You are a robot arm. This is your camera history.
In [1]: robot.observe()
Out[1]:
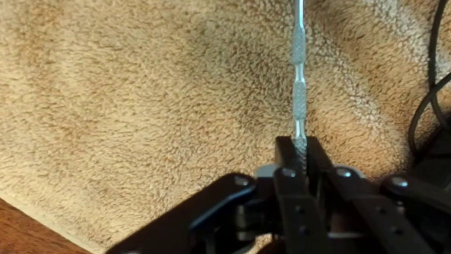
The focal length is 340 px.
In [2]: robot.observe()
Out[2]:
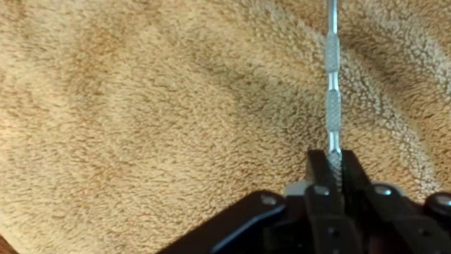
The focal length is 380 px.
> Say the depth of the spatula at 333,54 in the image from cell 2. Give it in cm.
16.6 cm
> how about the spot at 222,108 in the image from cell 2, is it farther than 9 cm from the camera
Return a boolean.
True
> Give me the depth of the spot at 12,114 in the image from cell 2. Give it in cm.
18.9 cm
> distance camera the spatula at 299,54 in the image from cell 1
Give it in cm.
16.1 cm
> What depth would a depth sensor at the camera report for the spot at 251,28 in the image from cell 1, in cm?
17.8 cm
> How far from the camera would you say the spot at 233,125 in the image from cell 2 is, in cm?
19.0 cm
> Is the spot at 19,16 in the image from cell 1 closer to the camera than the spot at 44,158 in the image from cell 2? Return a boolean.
True
